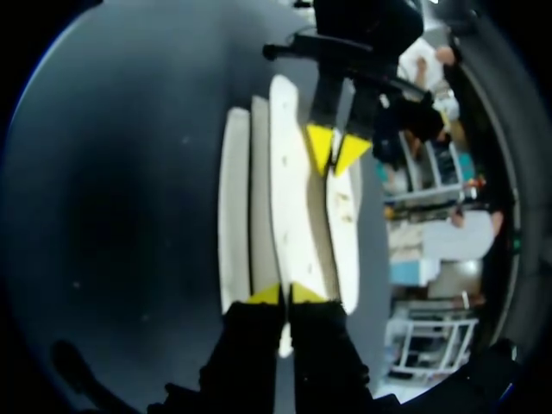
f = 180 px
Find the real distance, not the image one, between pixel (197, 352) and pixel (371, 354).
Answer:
45.0 cm
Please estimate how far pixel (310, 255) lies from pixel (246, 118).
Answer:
13.7 cm
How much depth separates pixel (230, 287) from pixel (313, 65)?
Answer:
17.7 cm
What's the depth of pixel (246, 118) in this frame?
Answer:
15.7 cm
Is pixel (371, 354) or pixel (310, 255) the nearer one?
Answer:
Pixel (310, 255)
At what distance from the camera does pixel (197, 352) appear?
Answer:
9.7 cm
